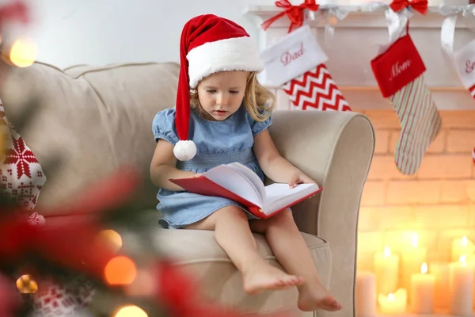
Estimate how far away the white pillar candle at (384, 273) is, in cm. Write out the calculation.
Edge pixels: (387, 245), (387, 294)
Actual size ≈ 18.7 cm
Apparent size = 294 - 245 = 49 px
Focal length ≈ 620 px
Distance = focal length · actual size / apparent size = 620 · 18.7 / 49 = 236.6 cm
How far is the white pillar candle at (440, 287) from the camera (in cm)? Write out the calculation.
Edge pixels: (438, 261), (439, 312)
Actual size ≈ 20.0 cm
Apparent size = √((439 - 438)² + (312 - 261)²) = 51 px
Distance = focal length · actual size / apparent size = 620 · 20.0 / 51 = 243.1 cm
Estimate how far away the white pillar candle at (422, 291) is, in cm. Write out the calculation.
Edge pixels: (422, 263), (422, 313)
Actual size ≈ 18.8 cm
Apparent size = 313 - 263 = 50 px
Distance = focal length · actual size / apparent size = 620 · 18.8 / 50 = 233.1 cm
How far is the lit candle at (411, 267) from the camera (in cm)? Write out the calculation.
Edge pixels: (414, 233), (409, 296)
Actual size ≈ 24.9 cm
Apparent size = √((414 - 409)² + (296 - 233)²) = 63 px
Distance = focal length · actual size / apparent size = 620 · 24.9 / 63 = 245.0 cm
